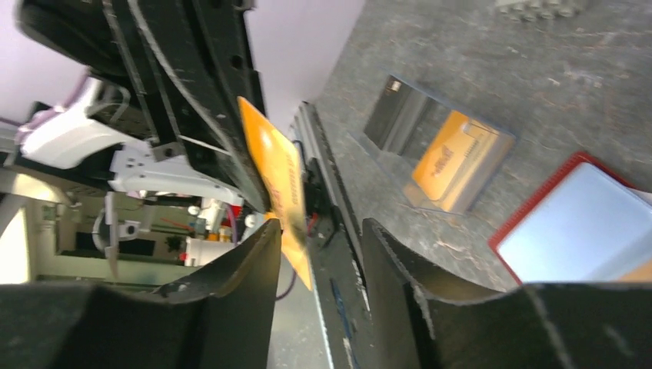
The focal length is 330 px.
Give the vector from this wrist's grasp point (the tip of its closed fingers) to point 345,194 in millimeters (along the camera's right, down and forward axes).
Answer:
(37, -2, 407)

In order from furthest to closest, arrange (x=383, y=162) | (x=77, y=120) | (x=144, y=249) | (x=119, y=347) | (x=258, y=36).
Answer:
1. (x=144, y=249)
2. (x=258, y=36)
3. (x=383, y=162)
4. (x=77, y=120)
5. (x=119, y=347)

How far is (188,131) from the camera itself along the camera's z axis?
0.656 ft

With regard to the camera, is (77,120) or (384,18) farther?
(384,18)

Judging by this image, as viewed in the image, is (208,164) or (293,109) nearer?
(208,164)

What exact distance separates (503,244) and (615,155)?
0.099m

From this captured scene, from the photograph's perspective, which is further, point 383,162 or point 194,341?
point 383,162

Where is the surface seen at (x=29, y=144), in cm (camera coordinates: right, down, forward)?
(-36.0, -5.1, 40.2)

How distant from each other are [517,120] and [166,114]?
0.289 m

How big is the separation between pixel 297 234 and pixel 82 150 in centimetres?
38.8

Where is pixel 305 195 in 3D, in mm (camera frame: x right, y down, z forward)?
(-34, 18, 609)

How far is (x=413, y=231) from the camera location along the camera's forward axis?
391 millimetres

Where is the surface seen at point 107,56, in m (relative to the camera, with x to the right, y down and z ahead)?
(-0.155, -0.092, 0.235)

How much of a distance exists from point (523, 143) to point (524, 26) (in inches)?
4.55

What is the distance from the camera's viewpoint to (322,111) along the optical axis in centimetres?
71.0

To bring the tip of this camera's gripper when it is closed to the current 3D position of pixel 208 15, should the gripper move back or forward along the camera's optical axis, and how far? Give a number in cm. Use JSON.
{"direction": "forward", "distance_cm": 2.3}

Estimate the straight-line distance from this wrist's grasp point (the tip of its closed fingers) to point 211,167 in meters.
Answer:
0.094

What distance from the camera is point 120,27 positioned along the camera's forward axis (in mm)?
169

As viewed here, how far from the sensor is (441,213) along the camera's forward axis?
0.357m

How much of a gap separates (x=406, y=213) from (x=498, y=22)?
227 mm

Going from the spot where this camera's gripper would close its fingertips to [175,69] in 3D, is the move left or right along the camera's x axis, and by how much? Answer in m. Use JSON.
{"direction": "left", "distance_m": 0.074}

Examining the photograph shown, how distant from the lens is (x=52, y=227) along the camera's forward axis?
3.872 m

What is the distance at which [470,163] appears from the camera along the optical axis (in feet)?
0.986

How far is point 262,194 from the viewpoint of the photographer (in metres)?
0.164

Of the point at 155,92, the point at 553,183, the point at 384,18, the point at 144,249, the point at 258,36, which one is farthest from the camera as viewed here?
the point at 144,249

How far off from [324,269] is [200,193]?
238 millimetres

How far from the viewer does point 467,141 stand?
306mm
